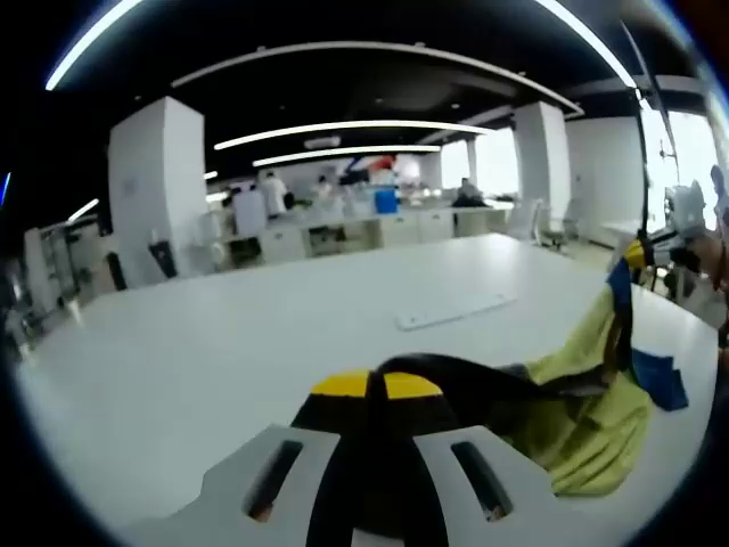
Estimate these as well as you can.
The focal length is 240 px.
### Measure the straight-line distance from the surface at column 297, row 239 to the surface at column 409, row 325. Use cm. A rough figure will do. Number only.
187

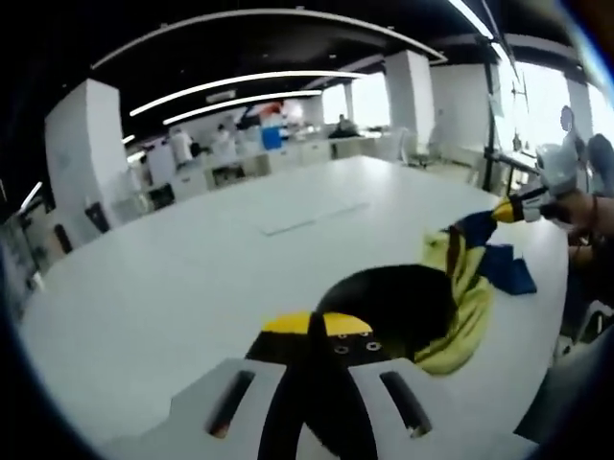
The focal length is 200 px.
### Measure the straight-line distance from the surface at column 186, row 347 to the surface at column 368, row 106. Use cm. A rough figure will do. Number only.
580

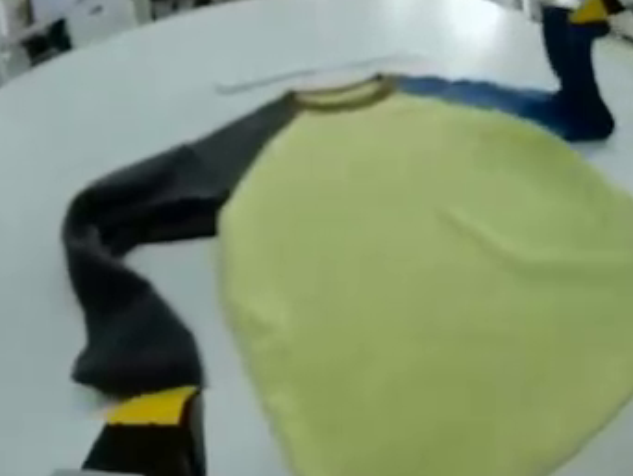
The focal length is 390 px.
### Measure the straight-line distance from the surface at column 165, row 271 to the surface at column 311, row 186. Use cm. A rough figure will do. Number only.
13

